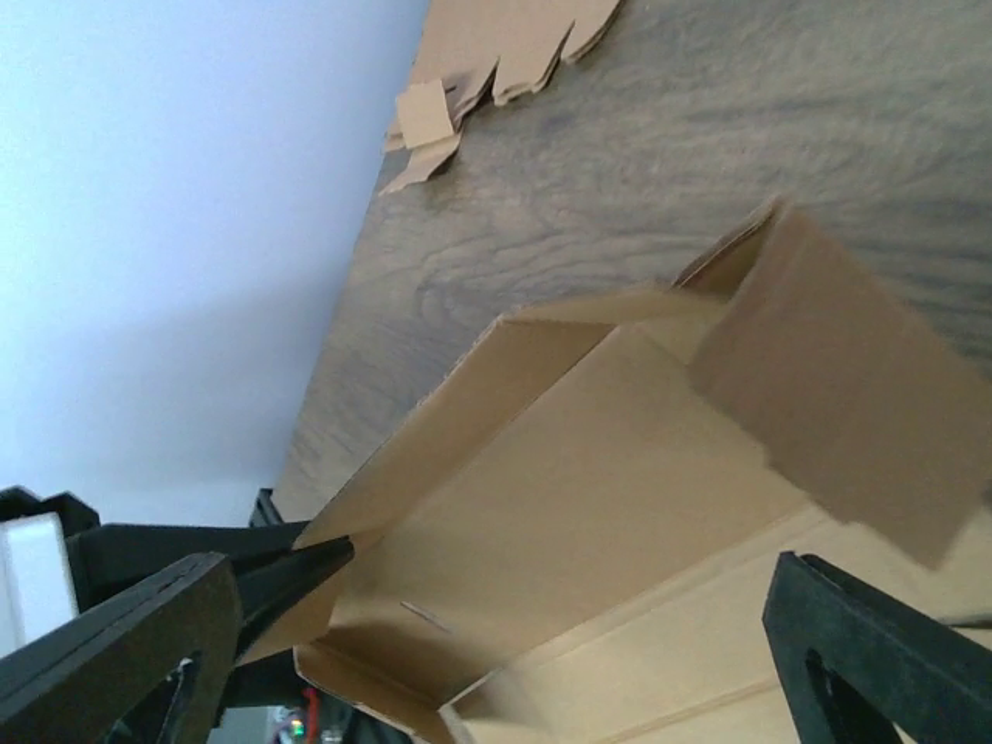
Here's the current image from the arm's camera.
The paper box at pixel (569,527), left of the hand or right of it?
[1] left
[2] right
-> [2] right
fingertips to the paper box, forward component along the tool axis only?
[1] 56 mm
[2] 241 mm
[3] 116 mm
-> [3] 116 mm
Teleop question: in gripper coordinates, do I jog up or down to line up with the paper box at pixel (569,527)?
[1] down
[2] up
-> [1] down
